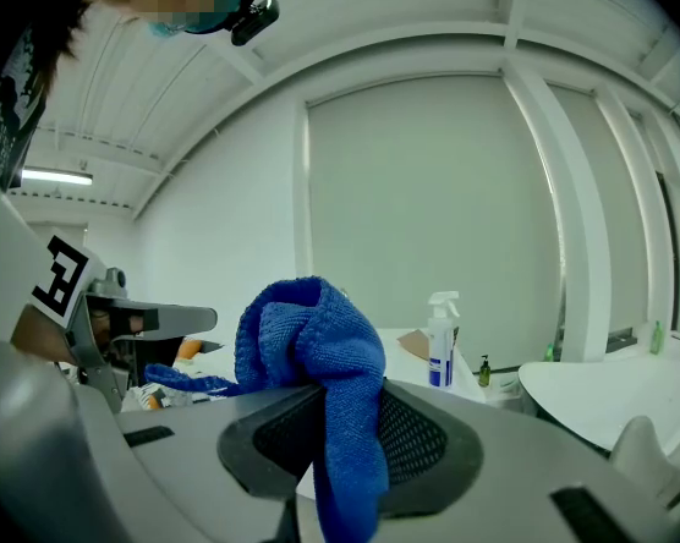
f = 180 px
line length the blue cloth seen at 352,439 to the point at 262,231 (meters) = 1.231
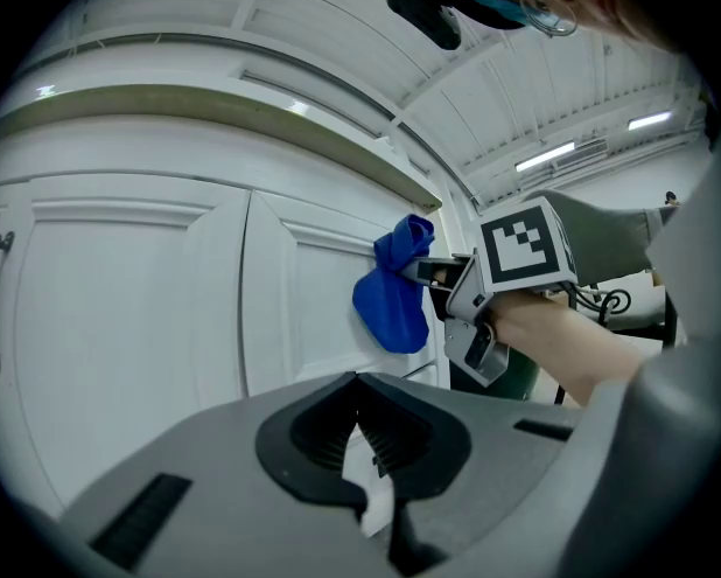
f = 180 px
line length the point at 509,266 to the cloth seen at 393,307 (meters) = 0.130
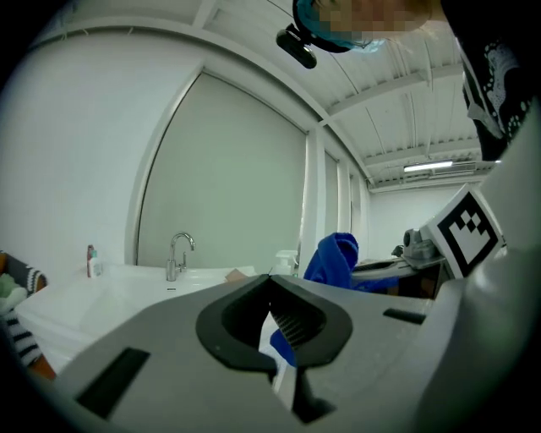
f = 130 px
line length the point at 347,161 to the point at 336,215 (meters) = 1.069
